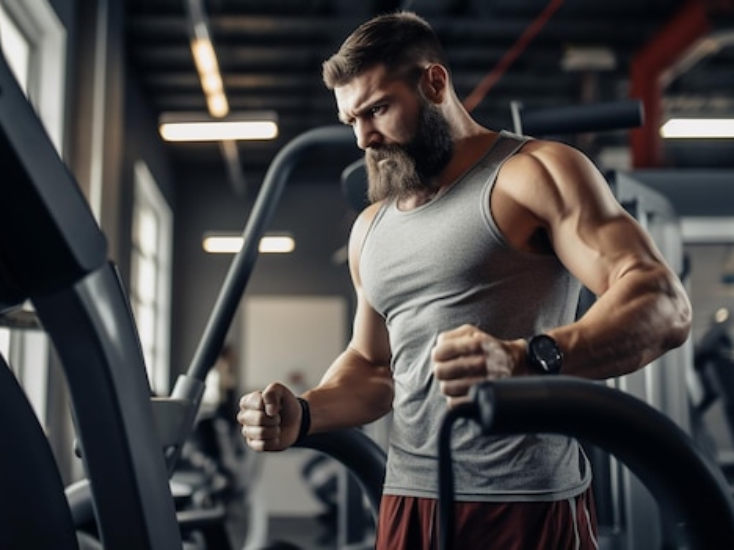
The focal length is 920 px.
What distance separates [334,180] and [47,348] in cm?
625

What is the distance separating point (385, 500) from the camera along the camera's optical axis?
1.44 metres

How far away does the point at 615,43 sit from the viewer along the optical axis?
23.0 ft

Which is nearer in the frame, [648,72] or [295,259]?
[648,72]

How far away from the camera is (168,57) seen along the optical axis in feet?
23.7

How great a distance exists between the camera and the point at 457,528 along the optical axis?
4.26ft

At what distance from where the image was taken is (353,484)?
12.8 feet

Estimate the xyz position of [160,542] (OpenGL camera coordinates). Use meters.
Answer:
(-0.22, -0.28, -0.97)

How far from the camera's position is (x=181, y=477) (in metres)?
4.94

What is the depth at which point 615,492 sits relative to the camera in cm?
283

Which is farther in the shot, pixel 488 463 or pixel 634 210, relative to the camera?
pixel 634 210

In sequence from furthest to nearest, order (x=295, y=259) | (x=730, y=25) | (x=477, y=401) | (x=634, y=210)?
(x=295, y=259) > (x=730, y=25) > (x=634, y=210) > (x=477, y=401)

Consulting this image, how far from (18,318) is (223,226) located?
8151mm

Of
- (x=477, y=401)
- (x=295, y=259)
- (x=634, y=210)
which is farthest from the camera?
(x=295, y=259)

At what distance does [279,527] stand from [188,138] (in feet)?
14.4

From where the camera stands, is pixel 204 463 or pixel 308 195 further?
pixel 308 195

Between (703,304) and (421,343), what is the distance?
24.6ft

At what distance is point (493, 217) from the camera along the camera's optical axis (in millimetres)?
1291

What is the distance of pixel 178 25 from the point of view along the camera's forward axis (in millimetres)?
6619

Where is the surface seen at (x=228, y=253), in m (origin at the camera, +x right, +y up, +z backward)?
(-1.46, 0.23, -9.68)

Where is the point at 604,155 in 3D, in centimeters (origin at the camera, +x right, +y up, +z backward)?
(244, 122, -952)

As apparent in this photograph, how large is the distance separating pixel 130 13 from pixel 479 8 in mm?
2415

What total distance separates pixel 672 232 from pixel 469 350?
7.20ft
